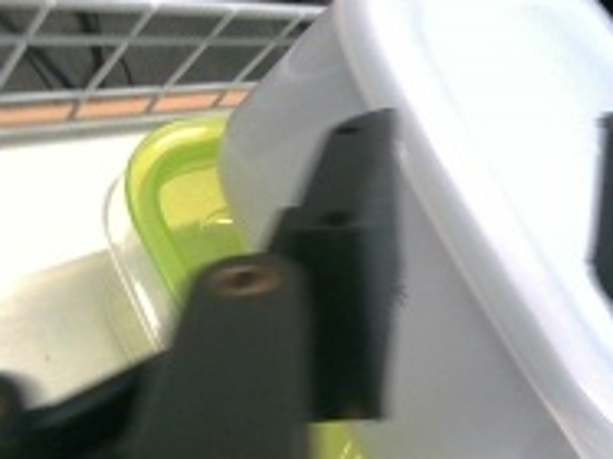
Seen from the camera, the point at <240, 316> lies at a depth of three inches.
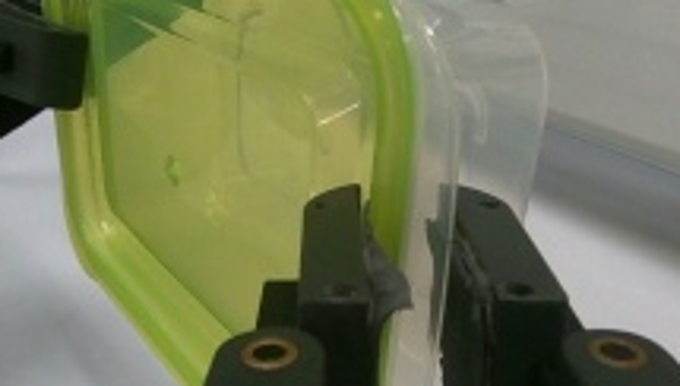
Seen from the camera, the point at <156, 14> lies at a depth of seven inches.
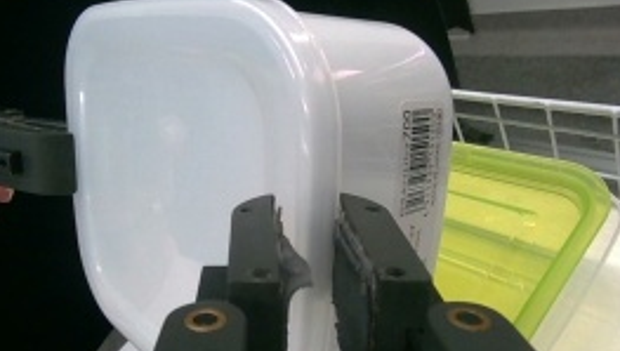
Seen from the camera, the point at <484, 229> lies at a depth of ten inches.
